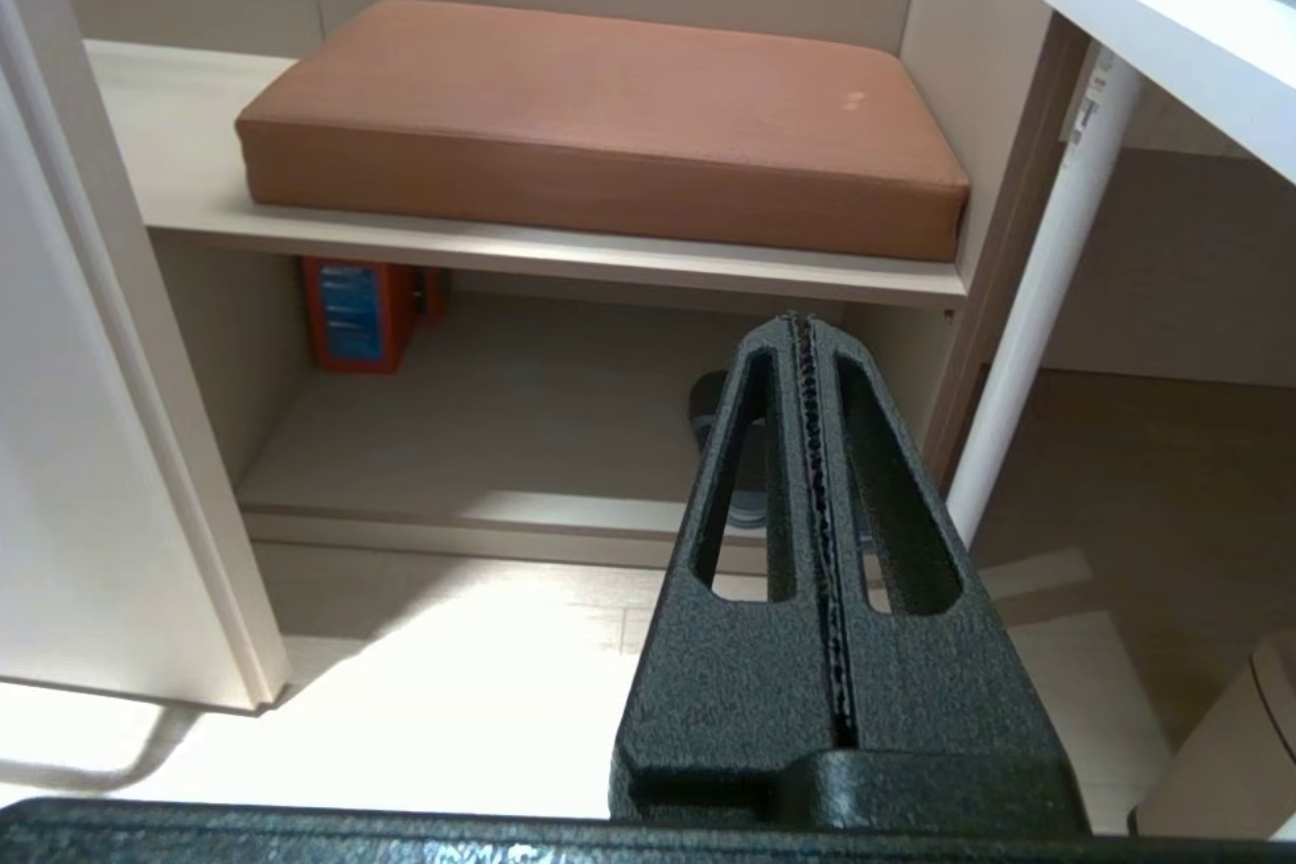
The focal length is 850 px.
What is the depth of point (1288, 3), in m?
0.526
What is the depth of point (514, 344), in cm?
126.2
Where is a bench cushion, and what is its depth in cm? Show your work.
Pixel: (607, 123)
Opposite edges: (260, 94), (954, 155)
Size in pixels = √((954 - 260)² + (155 - 94)²) = 697 px
Actual size ≈ 66.1 cm
Depth = focal length · actual size / size in pixels = 850 · 66.1 / 697 = 80.6 cm
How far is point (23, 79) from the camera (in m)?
0.486
